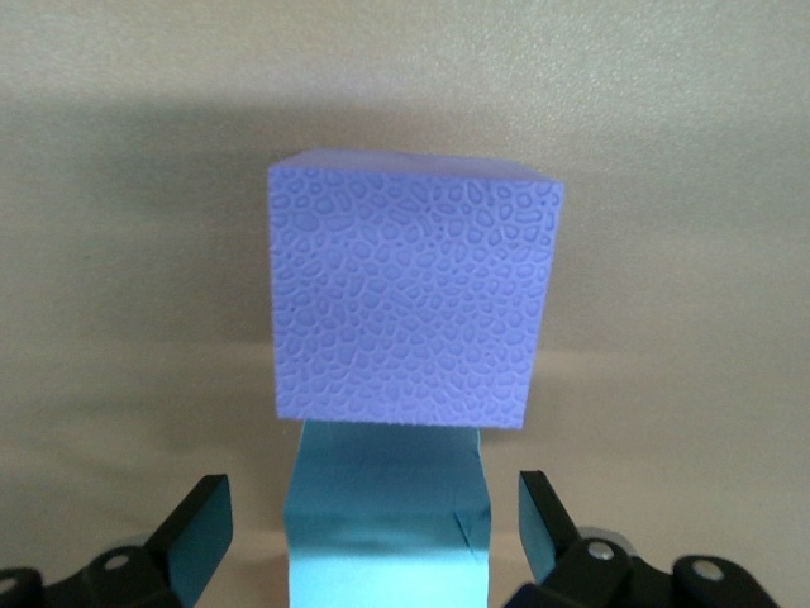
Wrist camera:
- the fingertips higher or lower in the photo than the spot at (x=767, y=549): Higher.
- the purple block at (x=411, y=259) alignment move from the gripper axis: 1.1 centimetres to the right; 7.6 centimetres up.
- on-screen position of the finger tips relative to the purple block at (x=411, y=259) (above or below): Below.
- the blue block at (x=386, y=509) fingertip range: 3.6 centimetres.
